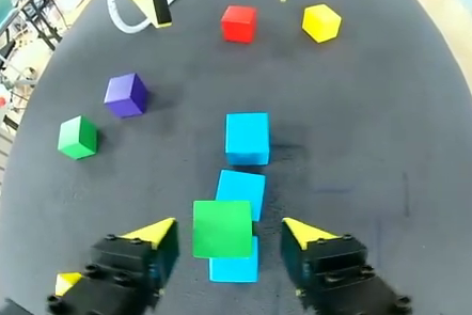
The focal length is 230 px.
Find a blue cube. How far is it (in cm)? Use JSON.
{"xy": [248, 145], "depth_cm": 15.3}
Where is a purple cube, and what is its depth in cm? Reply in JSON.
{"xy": [127, 92], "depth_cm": 18.2}
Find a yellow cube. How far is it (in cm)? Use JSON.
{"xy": [321, 20], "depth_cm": 20.2}
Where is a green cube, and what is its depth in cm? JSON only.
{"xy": [222, 222], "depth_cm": 10.7}
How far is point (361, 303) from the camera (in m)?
0.047
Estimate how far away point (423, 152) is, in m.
0.167
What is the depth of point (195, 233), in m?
0.105
